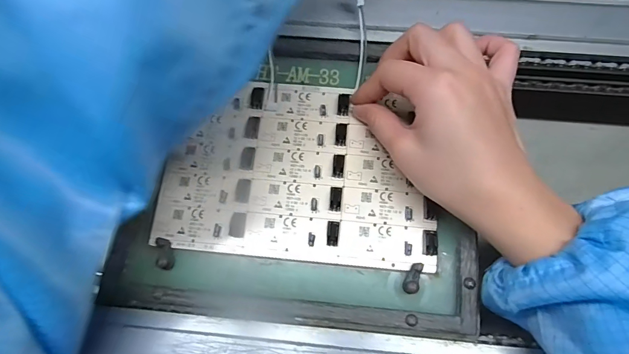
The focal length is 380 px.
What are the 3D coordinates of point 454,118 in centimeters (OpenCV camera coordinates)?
(7.6, -3.2, 20.3)

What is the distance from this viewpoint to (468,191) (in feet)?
0.69

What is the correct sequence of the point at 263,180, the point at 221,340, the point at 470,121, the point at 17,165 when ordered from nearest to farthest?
the point at 17,165, the point at 470,121, the point at 221,340, the point at 263,180

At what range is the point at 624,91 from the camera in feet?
1.05

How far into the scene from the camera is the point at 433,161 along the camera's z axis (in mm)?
214

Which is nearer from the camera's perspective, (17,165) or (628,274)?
(17,165)

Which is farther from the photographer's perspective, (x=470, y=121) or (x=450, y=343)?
(x=450, y=343)

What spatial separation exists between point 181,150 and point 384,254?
16.5 centimetres

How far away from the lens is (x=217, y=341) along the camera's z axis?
233mm

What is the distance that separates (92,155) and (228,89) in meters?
0.07

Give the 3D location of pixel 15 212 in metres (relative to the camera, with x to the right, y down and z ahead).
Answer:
(-0.109, 0.013, 0.137)

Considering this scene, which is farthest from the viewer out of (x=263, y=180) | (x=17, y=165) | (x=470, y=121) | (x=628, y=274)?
(x=263, y=180)

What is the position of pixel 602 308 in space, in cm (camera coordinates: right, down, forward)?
(13.8, 6.3, 18.0)

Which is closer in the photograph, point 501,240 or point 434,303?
point 501,240

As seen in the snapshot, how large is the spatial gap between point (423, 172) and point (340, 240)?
2.97 inches

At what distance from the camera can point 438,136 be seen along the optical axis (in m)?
0.21

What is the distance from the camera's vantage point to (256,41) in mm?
168

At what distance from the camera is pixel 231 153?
0.904ft

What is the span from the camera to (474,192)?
0.21m

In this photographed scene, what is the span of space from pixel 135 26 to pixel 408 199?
197 millimetres

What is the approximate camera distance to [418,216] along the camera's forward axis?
0.855 ft

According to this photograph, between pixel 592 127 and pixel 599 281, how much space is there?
0.29m

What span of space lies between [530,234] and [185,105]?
0.19 meters
